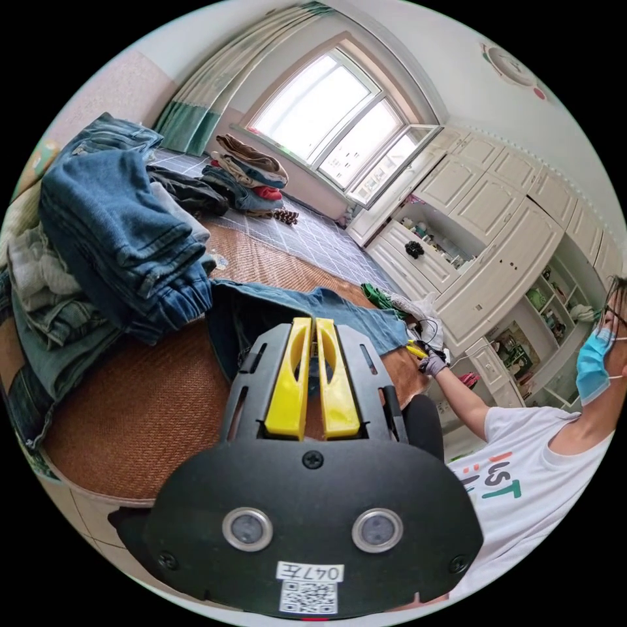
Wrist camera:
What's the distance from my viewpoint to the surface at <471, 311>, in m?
It's about 1.93 meters away.
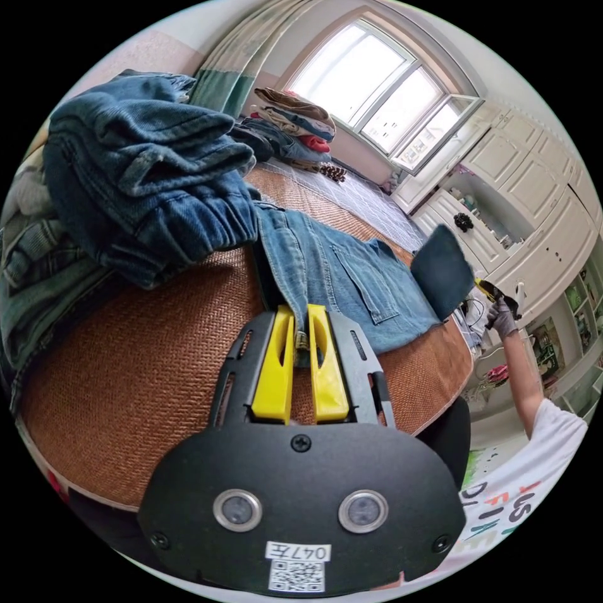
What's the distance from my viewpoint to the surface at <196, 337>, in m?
It's about 0.18 meters away.
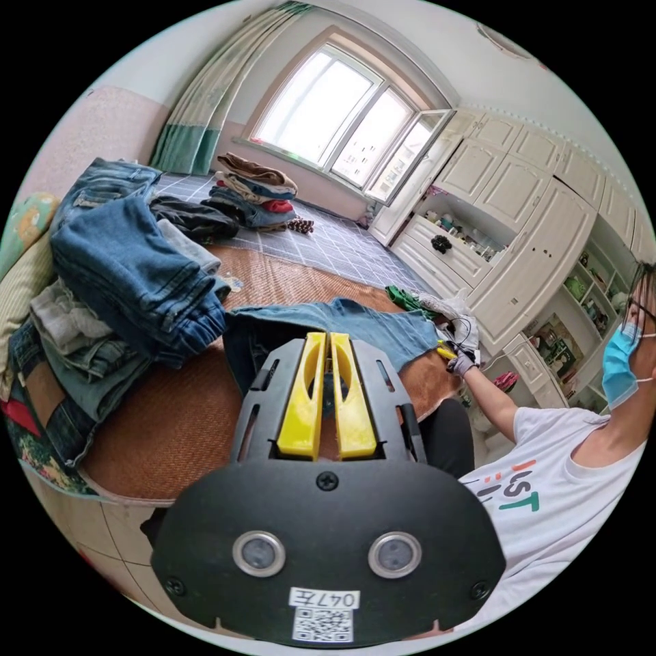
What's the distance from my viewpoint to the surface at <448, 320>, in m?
It's about 1.81 meters away.
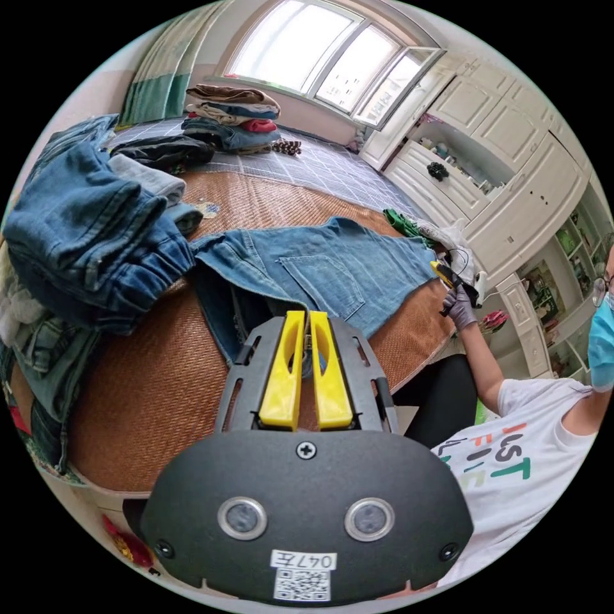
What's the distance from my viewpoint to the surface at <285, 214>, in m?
It's about 0.61 meters away.
